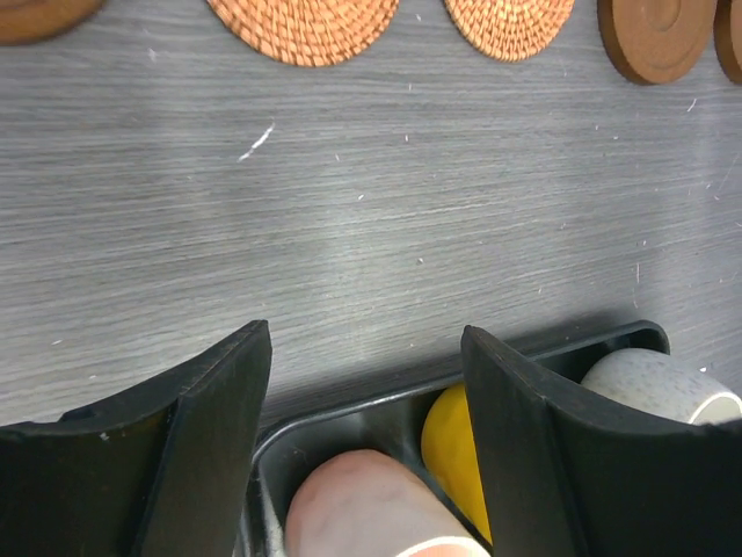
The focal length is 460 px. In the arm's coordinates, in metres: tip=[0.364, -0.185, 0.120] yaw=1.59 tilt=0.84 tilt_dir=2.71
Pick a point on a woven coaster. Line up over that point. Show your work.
Woven coaster: at (295, 31)
Where the gripper would land: (282, 287)
Offset right in the image ≈ 0.005 m
Offset up in the image ≈ 0.123 m
Image right, in the arm's axes = (cos(yaw), sin(yaw)) = (cos(1.59), sin(1.59)) = (-0.019, 1.000)
Image up, in the arm's axes = (-sin(yaw), cos(yaw)) = (-1.000, -0.019)
Move = offset right × image right + offset up × image up = 0.005 × (-0.019, 1.000) + 0.123 × (-1.000, -0.019) = (-0.123, 0.003) m
New position = tip + move = (0.364, -0.185) + (-0.123, 0.003) = (0.241, -0.182) m
Distance to move = √((-0.123)² + 0.003²) = 0.123 m
Lined up already (within 0.02 m)? 0.123 ≥ 0.02, so no
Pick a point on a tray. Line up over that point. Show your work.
Tray: at (385, 422)
Where the gripper would land: (282, 287)
Offset right in the image ≈ 0.064 m
Offset up in the image ≈ -0.090 m
Image right, in the arm's axes = (cos(yaw), sin(yaw)) = (cos(1.59), sin(1.59)) = (-0.019, 1.000)
Image up, in the arm's axes = (-sin(yaw), cos(yaw)) = (-1.000, -0.019)
Move = offset right × image right + offset up × image up = 0.064 × (-0.019, 1.000) + (-0.090) × (-1.000, -0.019) = (0.089, 0.066) m
New position = tip + move = (0.364, -0.185) + (0.089, 0.066) = (0.453, -0.119) m
Distance to move = √(0.089² + 0.066²) = 0.111 m
Lined up already (within 0.02 m)? 0.111 ≥ 0.02, so no
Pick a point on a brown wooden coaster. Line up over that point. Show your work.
Brown wooden coaster: at (27, 20)
Where the gripper would land: (282, 287)
Offset right in the image ≈ -0.098 m
Offset up in the image ≈ 0.108 m
Image right, in the arm's axes = (cos(yaw), sin(yaw)) = (cos(1.59), sin(1.59)) = (-0.019, 1.000)
Image up, in the arm's axes = (-sin(yaw), cos(yaw)) = (-1.000, -0.019)
Move = offset right × image right + offset up × image up = -0.098 × (-0.019, 1.000) + 0.108 × (-1.000, -0.019) = (-0.106, -0.100) m
New position = tip + move = (0.364, -0.185) + (-0.106, -0.100) = (0.258, -0.285) m
Distance to move = √((-0.106)² + (-0.100)²) = 0.146 m
Lined up already (within 0.02 m)? 0.146 ≥ 0.02, so no
